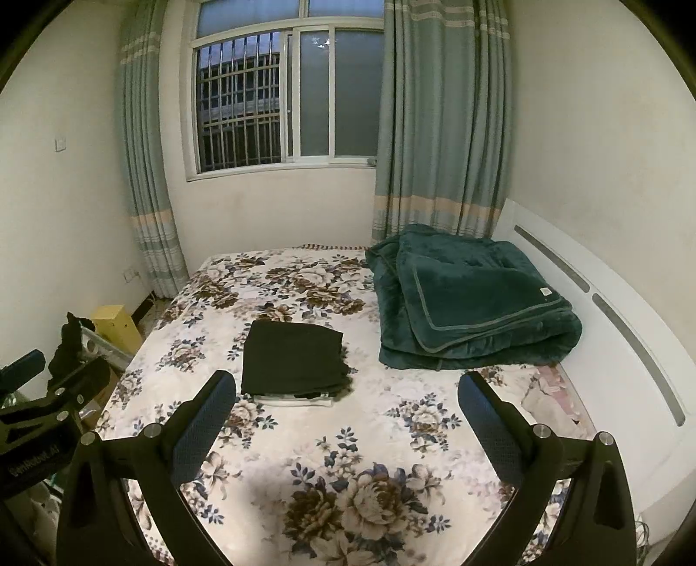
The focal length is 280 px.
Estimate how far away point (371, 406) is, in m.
0.826
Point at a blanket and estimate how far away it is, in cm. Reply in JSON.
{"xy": [460, 301], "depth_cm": 90.7}
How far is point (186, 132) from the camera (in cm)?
149.5
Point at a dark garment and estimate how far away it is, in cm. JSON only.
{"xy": [288, 358], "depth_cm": 85.4}
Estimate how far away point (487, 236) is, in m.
1.693
